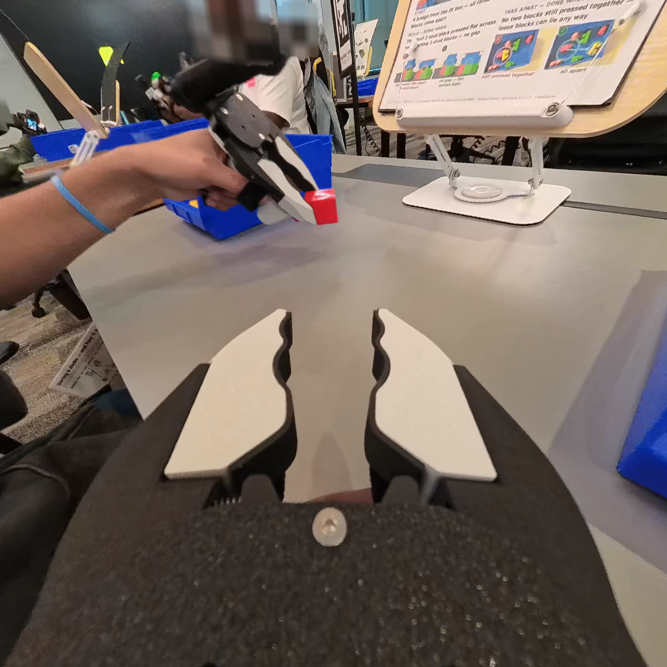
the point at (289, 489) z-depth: 7.0 in
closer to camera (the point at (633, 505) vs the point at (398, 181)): the point at (633, 505)
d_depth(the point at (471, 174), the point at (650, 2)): 12.9 in
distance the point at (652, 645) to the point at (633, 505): 2.3 in
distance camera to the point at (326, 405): 8.6 in
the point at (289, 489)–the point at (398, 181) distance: 24.6 in
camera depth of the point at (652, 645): 4.5 in
